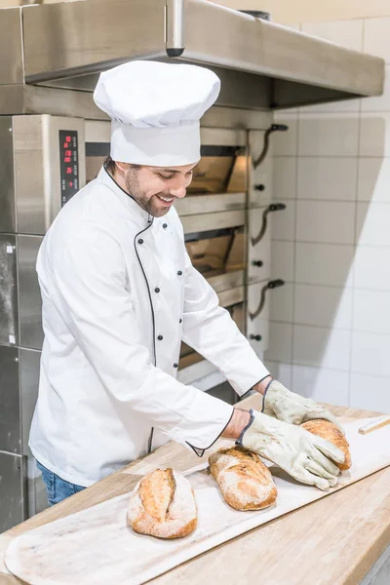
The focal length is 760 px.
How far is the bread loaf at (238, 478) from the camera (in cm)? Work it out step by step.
Endpoints: (227, 448), (259, 510)
Physical size ≈ 13.1 cm
Size in the image = √((259 − 227)² + (510 − 448)²) = 70 px
Depth = focal length × physical size / size in the image = 760 × 13.1 / 70 = 142.2 cm
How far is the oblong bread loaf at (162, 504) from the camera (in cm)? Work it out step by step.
Endpoints: (162, 468), (162, 539)
Physical size ≈ 12.2 cm
Size in the image = 539 − 468 = 71 px
Depth = focal length × physical size / size in the image = 760 × 12.2 / 71 = 130.6 cm
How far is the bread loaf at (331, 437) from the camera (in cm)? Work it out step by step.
Endpoints: (308, 420), (350, 467)
Physical size ≈ 13.4 cm
Size in the image = √((350 − 308)² + (467 − 420)²) = 63 px
Depth = focal length × physical size / size in the image = 760 × 13.4 / 63 = 161.7 cm
